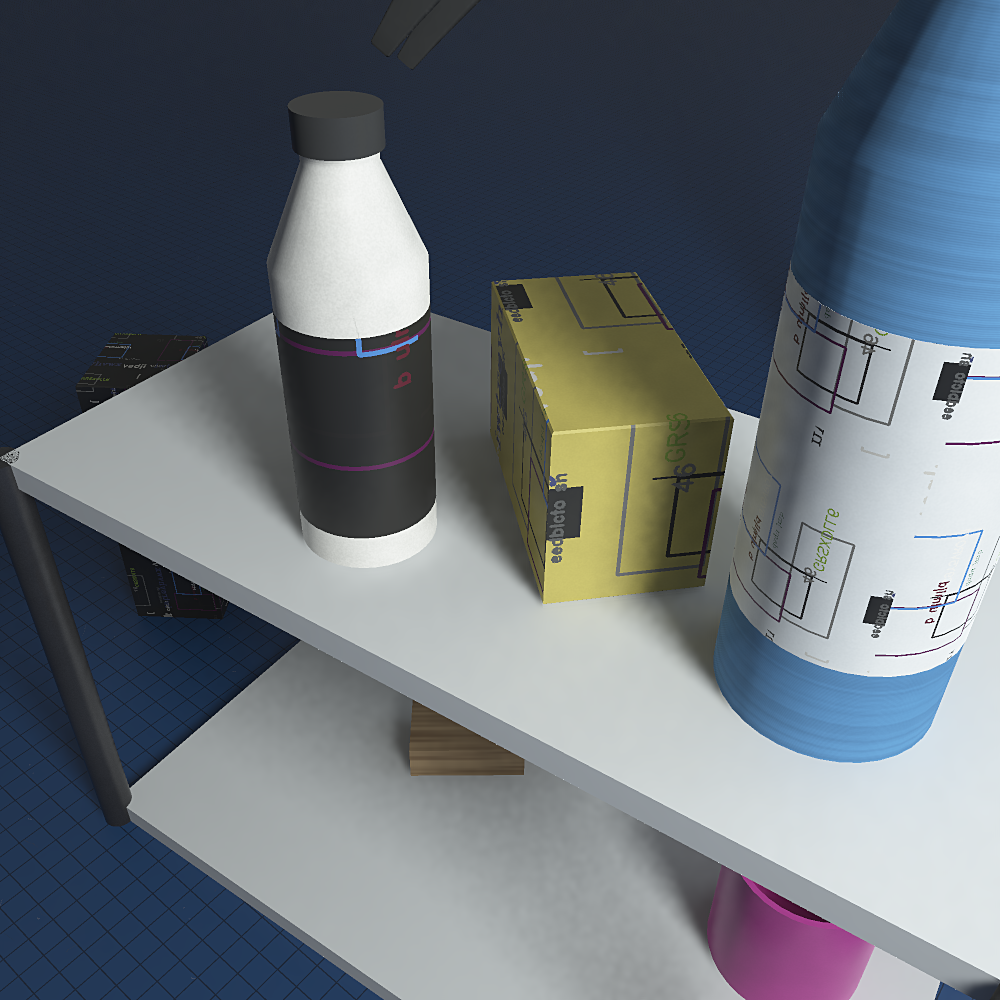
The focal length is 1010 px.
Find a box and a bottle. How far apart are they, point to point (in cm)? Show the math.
Box: at (604, 436), depth ≈ 34.2 cm
Bottle: at (354, 340), depth ≈ 34.0 cm
Offset in the image plane ≈ 9.0 cm
Depth offset = 34.2 − 34.0 = 0.2 cm
Total distance = √(offset in the image plane² + depth offset²) = √(9.0² + 0.2²) = 9.0 cm
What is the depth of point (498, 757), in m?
0.614
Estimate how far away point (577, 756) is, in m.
0.328
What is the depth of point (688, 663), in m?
0.361
